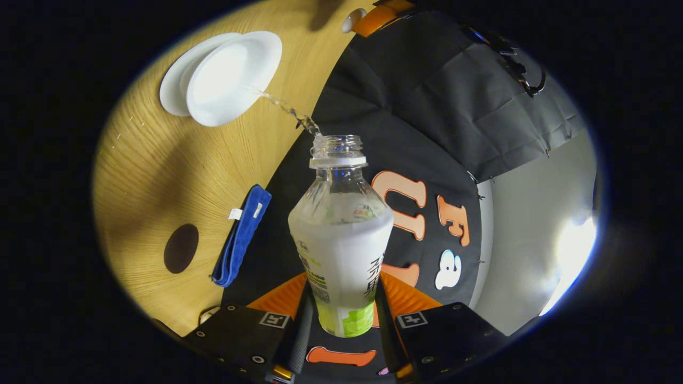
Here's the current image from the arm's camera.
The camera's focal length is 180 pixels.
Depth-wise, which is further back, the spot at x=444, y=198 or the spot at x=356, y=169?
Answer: spot at x=444, y=198
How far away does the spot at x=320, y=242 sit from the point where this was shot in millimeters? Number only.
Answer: 75
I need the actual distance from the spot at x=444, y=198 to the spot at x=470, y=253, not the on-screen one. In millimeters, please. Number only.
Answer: 493
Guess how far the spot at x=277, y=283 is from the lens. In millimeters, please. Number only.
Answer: 448
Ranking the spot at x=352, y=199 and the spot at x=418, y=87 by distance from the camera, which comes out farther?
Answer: spot at x=418, y=87
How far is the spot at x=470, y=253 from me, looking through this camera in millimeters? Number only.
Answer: 837
